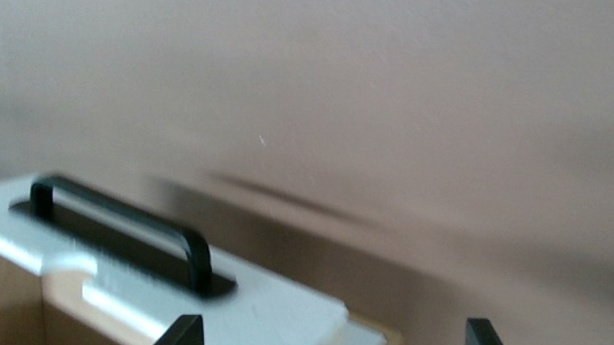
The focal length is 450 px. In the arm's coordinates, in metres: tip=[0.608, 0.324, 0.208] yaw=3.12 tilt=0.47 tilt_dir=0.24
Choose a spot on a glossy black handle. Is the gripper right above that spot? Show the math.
Glossy black handle: pixel (195, 246)
Going straight down, the gripper lands at: (465, 188)
Gap right in the picture ≈ -0.127 m
Gap up in the picture ≈ -0.012 m
Picture right, in the arm's axes = (cos(yaw), sin(yaw)) = (cos(3.12), sin(3.12)) = (-1.000, 0.022)
Picture up, in the arm's axes = (-sin(yaw), cos(yaw)) = (-0.022, -1.000)
Move = gap right × picture right + gap up × picture up = -0.127 × (-1.000, 0.022) + (-0.012) × (-0.022, -1.000) = (0.127, 0.009) m
Target = tip + move = (0.608, 0.324) + (0.127, 0.009) = (0.735, 0.333) m
Distance to move = √(0.127² + 0.009²) = 0.127 m
Lined up (within 0.02 m)? 0.127 ≥ 0.02, so no
